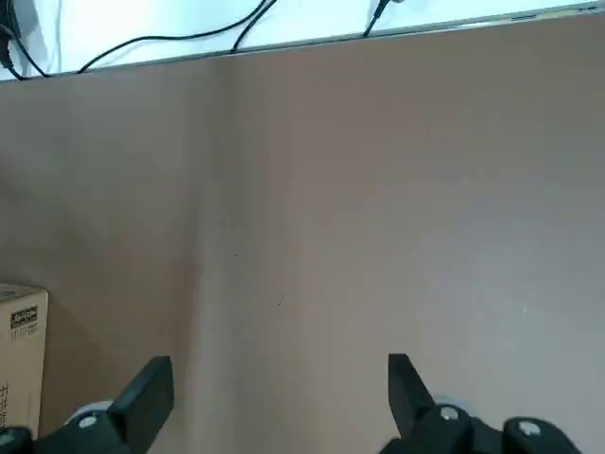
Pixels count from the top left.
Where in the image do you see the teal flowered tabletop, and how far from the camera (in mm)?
I don't see any teal flowered tabletop in this image.
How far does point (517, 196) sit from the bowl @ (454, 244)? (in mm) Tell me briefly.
I don't see the bowl anywhere in the frame.
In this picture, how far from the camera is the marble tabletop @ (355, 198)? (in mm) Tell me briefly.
No marble tabletop in view, so I can't say.
Does the photo show a brown tabletop? True or false?
True
Where along the depth axis is point (229, 39), counting from the camera? (in mm) Tell me briefly.
553mm.
